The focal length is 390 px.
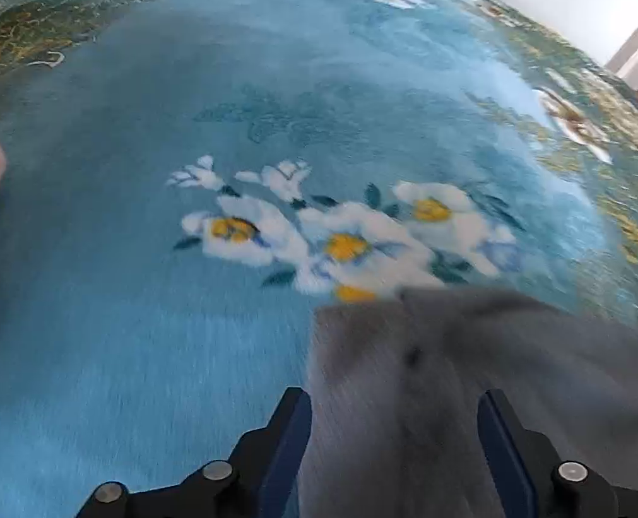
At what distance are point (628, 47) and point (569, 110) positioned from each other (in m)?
3.08

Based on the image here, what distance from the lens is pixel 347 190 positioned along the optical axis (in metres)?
0.24

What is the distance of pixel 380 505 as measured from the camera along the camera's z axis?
0.396 feet

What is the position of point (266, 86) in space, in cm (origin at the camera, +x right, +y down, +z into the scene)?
(-4.6, -13.7, 28.7)

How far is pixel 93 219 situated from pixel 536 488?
220 mm

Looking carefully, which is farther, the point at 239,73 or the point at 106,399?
the point at 239,73

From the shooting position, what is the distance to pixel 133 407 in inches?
5.53

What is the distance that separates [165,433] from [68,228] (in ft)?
0.39

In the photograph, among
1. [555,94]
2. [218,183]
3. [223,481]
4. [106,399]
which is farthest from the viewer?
[555,94]

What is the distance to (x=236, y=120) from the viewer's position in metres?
0.26

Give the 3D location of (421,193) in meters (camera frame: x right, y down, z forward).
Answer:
(0.070, -0.046, 0.258)

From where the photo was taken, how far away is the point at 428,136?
30.2cm

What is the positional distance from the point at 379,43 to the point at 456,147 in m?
0.18

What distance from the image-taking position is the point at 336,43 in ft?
1.19

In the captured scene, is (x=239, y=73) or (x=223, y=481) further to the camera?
(x=239, y=73)

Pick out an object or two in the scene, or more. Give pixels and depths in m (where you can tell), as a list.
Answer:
- bedspread (130, 354): 0.153 m
- grey garment (415, 417)
- blanket (130, 291): 0.170 m

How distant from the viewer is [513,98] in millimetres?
417

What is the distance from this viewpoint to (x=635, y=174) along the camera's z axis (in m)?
0.44
